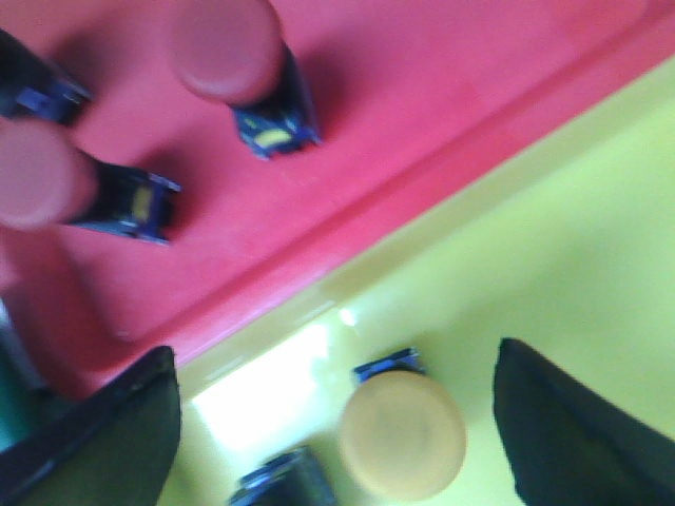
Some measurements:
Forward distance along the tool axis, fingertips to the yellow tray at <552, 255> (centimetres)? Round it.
11
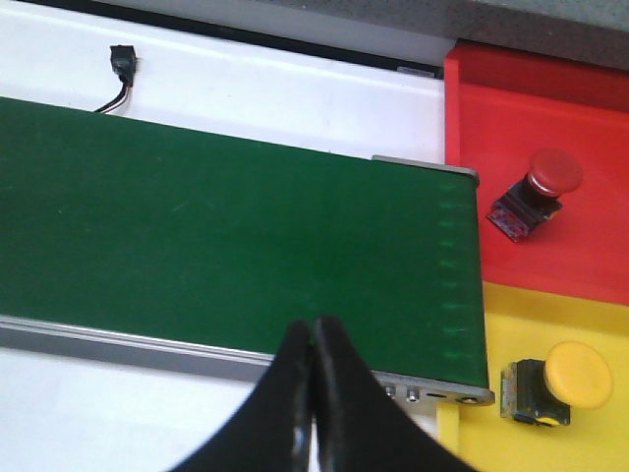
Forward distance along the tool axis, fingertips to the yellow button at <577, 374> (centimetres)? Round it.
13
